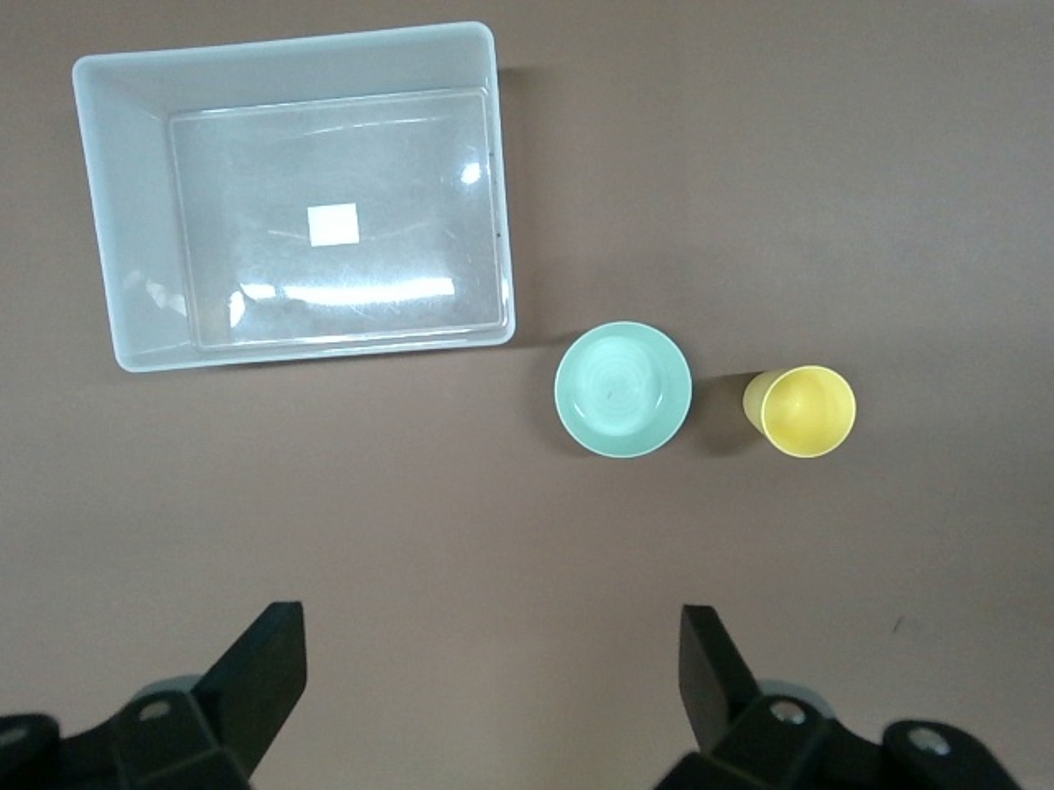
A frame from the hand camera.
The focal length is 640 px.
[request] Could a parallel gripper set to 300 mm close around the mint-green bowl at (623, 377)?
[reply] yes
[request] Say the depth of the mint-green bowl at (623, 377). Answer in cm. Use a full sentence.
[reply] Seen from the camera, the mint-green bowl at (623, 377) lies at a depth of 60 cm.
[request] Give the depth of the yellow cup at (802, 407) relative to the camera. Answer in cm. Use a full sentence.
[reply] The yellow cup at (802, 407) has a depth from the camera of 58 cm.
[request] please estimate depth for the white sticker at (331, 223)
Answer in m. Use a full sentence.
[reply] In this image, the depth of the white sticker at (331, 223) is roughly 0.59 m.
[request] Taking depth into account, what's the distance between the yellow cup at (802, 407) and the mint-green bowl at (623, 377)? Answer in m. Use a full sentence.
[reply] The segment joining the yellow cup at (802, 407) and the mint-green bowl at (623, 377) has a length of 0.16 m.
